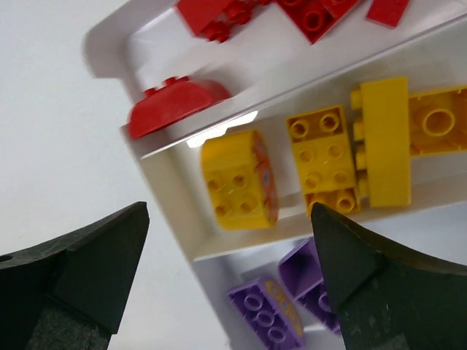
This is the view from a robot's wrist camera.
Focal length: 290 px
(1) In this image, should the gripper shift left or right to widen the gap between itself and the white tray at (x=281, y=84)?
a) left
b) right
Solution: a
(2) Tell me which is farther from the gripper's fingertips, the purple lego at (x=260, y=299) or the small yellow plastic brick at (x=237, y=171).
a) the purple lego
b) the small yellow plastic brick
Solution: a
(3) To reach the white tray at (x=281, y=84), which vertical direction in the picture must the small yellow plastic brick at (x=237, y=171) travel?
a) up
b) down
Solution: a
